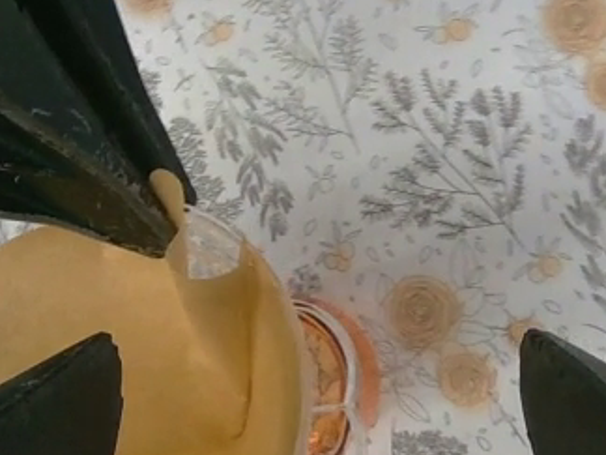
The Euclidean distance from the gripper fingertips to the thin light-brown paper coffee filter located at (x=212, y=437) is 3.8 cm.
